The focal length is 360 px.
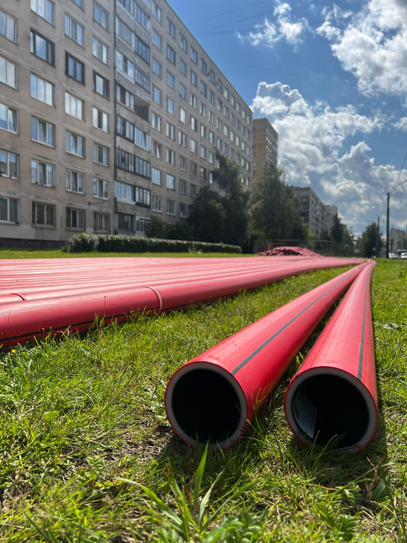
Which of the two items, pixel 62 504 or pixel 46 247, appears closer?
pixel 62 504

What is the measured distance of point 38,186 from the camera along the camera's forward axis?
2145cm

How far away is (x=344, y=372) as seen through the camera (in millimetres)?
1253

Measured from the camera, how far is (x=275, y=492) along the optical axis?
3.86 feet

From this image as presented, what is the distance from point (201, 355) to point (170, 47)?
140ft

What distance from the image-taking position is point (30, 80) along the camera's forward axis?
20719 millimetres

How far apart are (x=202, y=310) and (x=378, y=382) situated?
199 cm

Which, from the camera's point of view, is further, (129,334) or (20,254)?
(20,254)

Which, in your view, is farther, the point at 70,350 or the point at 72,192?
the point at 72,192

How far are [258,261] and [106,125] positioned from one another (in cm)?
2109

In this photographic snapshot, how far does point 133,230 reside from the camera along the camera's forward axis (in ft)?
101

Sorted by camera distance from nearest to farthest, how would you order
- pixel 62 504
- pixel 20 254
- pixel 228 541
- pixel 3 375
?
pixel 228 541 → pixel 62 504 → pixel 3 375 → pixel 20 254

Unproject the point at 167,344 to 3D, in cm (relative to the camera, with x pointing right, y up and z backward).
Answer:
(-24, -49, -244)

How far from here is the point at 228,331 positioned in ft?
9.41

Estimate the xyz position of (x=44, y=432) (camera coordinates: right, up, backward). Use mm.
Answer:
(-601, -610, -1379)

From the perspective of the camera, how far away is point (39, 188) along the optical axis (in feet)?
70.6

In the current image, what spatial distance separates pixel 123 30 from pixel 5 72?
13.7m

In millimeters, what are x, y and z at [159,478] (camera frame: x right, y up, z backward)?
(-147, -697, -1230)

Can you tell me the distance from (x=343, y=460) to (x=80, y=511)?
35.8 inches

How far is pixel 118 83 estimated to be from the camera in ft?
93.0

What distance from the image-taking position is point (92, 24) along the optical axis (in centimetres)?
2558

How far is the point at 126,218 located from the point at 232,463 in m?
29.9

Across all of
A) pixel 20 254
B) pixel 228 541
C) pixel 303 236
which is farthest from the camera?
pixel 303 236
